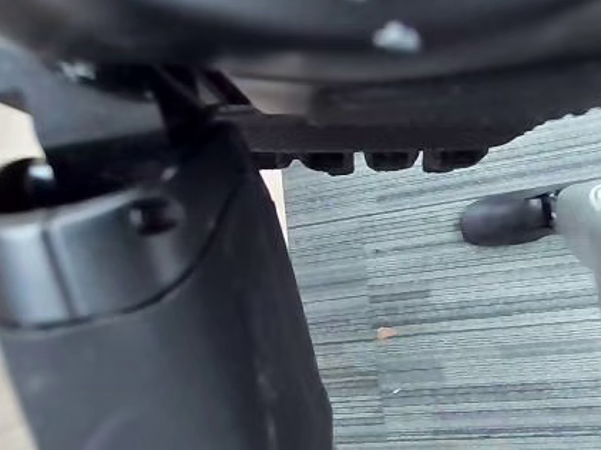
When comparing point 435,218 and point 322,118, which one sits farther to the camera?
point 435,218

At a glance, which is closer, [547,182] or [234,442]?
[234,442]

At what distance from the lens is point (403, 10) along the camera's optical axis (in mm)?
49

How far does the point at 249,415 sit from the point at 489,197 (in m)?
0.577

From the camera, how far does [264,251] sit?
69mm

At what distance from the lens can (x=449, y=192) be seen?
59.2 cm

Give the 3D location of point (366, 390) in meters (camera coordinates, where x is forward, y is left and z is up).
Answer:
(0.615, -0.097, -0.244)

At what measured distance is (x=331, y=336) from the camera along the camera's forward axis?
641mm

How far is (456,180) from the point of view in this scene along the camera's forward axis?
0.589 meters

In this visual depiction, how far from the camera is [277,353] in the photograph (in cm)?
6.6

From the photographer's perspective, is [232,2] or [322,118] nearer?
[232,2]

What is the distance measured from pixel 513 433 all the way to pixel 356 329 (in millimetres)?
247

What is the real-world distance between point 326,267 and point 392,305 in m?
0.114

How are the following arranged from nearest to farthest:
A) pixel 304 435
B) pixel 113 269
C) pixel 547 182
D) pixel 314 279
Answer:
1. pixel 113 269
2. pixel 304 435
3. pixel 547 182
4. pixel 314 279

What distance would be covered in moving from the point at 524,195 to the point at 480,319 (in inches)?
6.83

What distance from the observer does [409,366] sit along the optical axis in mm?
594

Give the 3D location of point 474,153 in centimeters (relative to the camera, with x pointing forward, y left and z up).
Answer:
(9.6, -3.9, 1.6)

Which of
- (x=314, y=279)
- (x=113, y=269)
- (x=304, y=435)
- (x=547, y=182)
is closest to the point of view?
(x=113, y=269)

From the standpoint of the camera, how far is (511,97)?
0.203 ft

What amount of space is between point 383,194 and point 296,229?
146mm

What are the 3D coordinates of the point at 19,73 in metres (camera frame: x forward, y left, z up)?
(0.056, 0.034, 0.018)

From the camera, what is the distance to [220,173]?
0.063 meters

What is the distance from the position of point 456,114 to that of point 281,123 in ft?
0.096
